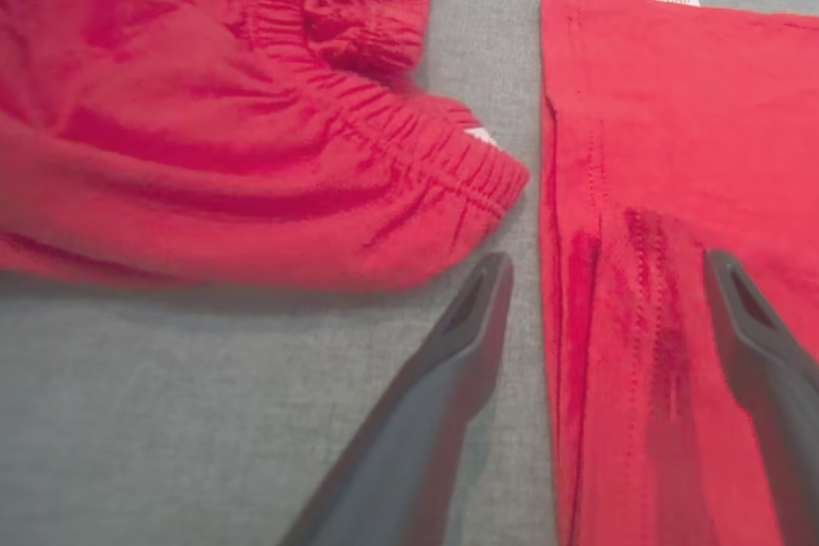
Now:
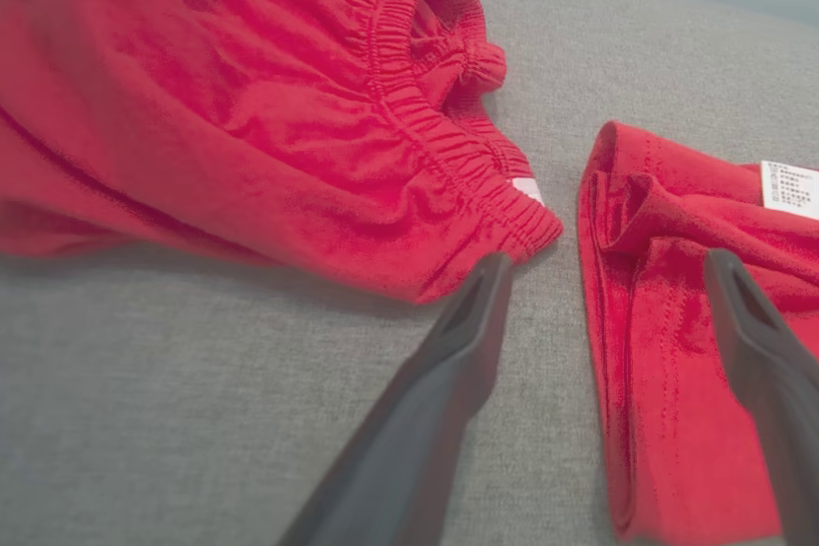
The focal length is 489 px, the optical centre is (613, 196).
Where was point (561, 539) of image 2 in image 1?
out of view
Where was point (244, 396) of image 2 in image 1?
[122, 445]
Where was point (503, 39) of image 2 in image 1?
out of view
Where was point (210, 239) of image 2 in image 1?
[74, 258]
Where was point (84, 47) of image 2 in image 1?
out of view
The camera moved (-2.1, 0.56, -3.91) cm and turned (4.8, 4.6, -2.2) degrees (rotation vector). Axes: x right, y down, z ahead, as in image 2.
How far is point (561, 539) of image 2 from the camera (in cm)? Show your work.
Same point in image 1: out of view, so can't triangulate
Estimated depth ≈ 13.0 cm
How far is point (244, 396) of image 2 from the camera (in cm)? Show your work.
Same point in image 1: (122, 445)
Lens distortion: too large to triangulate
Estimated depth ≈ 12.9 cm
